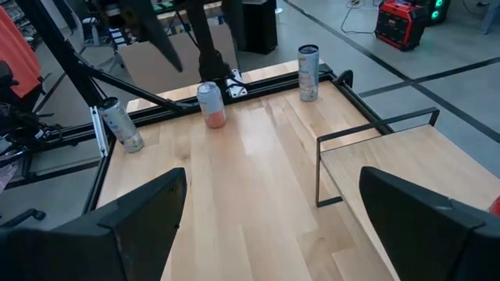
**Question:** Looking at the picture, what's the actual width of the can @ (309, 50) in mm? Digits only.
**Answer:** 54

**Question:** How far into the scene is the can @ (309, 50), counting from the camera in mm? Digits only.
**Answer:** 687

**Question:** How long do you think the can @ (309, 50) is in mm? Digits only.
**Answer:** 161

